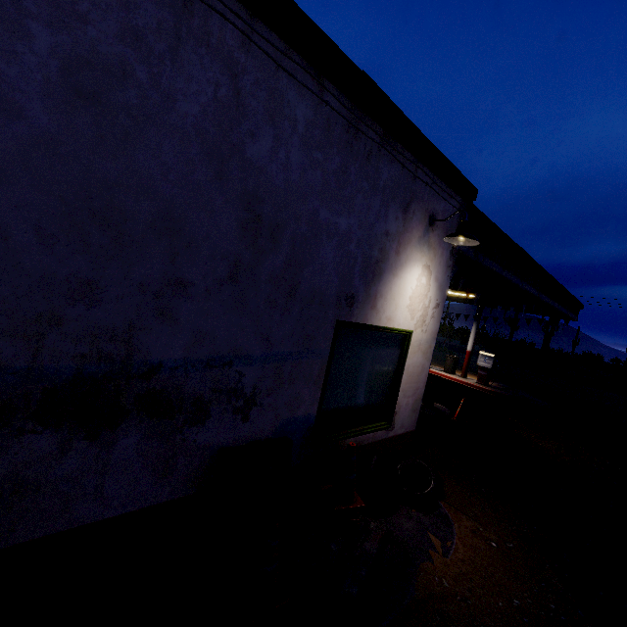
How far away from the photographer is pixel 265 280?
2.95m

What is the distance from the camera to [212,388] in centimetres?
279

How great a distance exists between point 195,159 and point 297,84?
4.03 feet

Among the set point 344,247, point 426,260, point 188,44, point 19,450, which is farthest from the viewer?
point 426,260

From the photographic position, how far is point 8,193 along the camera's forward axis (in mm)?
1736

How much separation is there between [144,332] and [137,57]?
1812 millimetres

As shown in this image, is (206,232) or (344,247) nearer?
(206,232)

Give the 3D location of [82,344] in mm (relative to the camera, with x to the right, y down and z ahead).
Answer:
(-1539, 206, 2092)

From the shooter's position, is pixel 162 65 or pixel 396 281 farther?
pixel 396 281

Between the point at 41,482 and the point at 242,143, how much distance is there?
9.29ft

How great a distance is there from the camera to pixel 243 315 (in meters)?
2.86

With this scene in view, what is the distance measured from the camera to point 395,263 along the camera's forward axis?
4254 millimetres

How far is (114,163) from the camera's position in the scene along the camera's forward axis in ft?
6.63

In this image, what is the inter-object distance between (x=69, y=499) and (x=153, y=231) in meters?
1.98

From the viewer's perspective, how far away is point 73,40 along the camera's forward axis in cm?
179

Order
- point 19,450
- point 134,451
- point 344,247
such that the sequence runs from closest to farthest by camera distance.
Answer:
point 19,450
point 134,451
point 344,247

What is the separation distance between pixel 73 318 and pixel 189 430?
4.22ft

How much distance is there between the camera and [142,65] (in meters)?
2.03

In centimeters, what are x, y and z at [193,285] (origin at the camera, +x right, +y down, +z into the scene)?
(-96, -22, 251)

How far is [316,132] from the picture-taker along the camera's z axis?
302 centimetres

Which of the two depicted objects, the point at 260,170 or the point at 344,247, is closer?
the point at 260,170

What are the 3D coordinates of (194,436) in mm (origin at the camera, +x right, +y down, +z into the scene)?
(-1047, 1082, 2758)

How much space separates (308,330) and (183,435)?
5.07 feet
